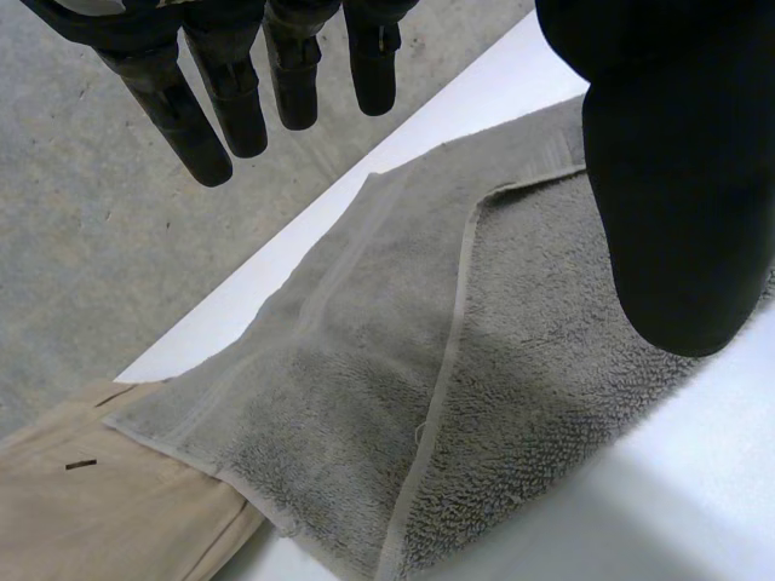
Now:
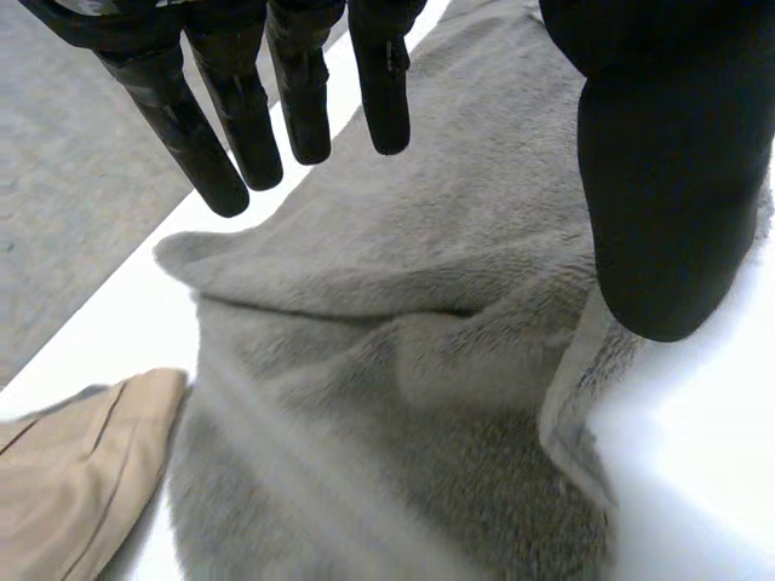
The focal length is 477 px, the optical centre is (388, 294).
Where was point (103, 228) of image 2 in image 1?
[246, 215]
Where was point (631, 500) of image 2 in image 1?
out of view
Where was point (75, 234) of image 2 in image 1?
[222, 218]
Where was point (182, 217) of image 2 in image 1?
[319, 211]
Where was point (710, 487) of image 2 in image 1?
out of view
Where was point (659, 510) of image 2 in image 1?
out of view
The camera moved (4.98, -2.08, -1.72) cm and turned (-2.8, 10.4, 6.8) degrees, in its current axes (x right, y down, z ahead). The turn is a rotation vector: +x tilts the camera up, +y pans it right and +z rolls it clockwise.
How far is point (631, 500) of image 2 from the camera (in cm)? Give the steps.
Same point in image 1: out of view, so can't triangulate
Depth by eye ≈ 14.9 cm
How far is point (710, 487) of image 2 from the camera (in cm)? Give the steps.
Same point in image 1: out of view, so can't triangulate
Depth by eye ≈ 14.3 cm
